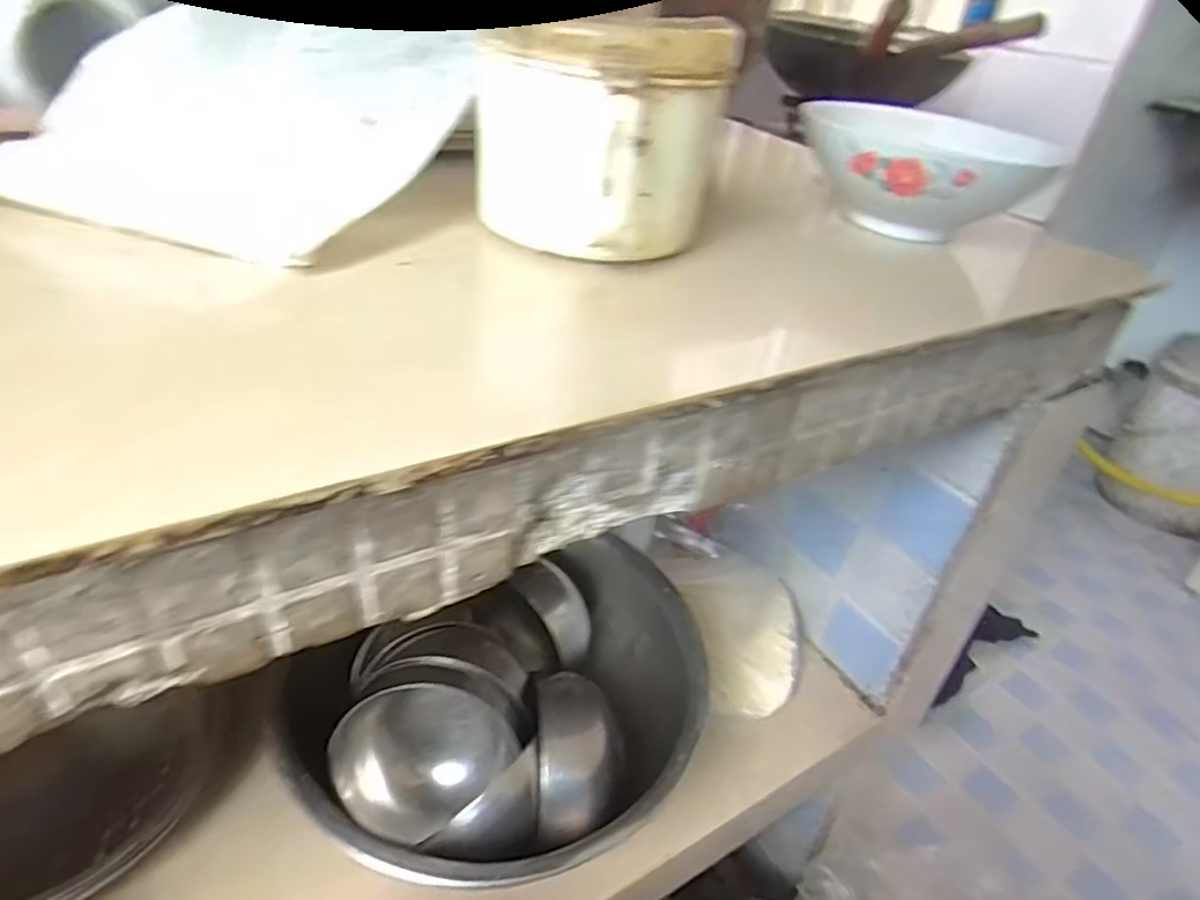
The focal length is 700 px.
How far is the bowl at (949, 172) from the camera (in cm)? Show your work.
Opposite edges: (798, 113), (1064, 167)
Physical size ≈ 16.5 cm
Size in pixels = √((1064 - 798)² + (167 - 113)²) = 271 px
Distance from the camera = focal length × physical size / size in pixels = 700 × 16.5 / 271 = 42.6 cm
